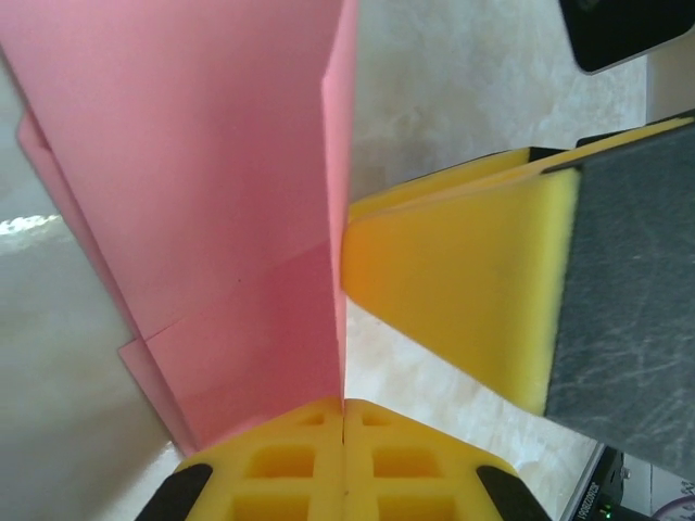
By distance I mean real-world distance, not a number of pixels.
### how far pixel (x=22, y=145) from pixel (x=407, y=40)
12 centimetres

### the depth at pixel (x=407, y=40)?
15 centimetres

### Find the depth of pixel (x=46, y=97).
7 centimetres

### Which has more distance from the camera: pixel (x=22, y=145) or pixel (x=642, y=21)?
Pixel (x=642, y=21)

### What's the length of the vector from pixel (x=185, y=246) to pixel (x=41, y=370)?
4 centimetres

